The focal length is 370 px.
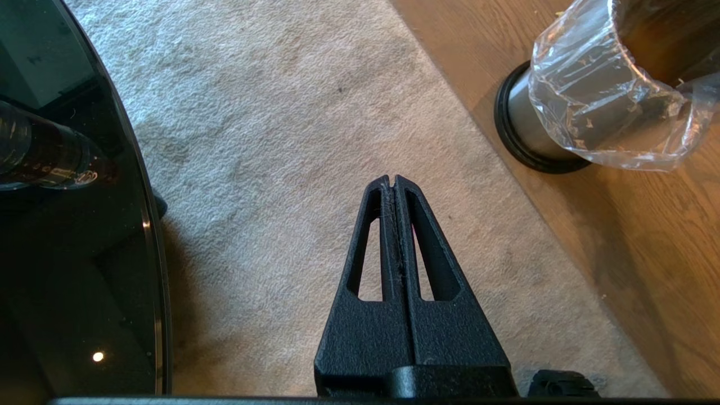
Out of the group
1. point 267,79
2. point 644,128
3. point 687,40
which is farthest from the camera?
point 267,79

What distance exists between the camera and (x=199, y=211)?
0.677m

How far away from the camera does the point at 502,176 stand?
0.701 m

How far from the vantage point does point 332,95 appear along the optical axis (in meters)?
0.710

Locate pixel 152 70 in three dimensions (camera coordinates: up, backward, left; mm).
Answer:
(275, -707, 398)

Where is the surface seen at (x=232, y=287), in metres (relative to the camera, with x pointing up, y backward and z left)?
(-0.133, -0.663, 0.229)

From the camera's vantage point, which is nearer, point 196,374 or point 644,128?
point 644,128

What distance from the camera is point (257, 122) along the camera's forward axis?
698 millimetres

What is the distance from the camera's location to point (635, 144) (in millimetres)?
418

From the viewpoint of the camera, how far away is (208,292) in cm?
66.1

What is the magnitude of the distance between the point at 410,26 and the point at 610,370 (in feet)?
2.451

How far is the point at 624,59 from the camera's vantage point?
0.403 meters

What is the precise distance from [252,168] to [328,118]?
0.170 m

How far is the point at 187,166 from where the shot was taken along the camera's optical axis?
68.6 cm

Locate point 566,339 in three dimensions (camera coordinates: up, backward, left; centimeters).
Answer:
(-22.9, -67.1, -37.3)

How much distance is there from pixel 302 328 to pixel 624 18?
687 millimetres

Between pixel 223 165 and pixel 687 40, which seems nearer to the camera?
pixel 687 40

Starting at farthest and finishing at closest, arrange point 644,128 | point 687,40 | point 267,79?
1. point 267,79
2. point 687,40
3. point 644,128

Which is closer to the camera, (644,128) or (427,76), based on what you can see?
(644,128)

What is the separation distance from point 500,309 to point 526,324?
0.053m

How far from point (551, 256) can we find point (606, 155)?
301 mm

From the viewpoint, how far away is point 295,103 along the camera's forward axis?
70.6cm

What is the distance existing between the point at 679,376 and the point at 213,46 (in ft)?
3.481
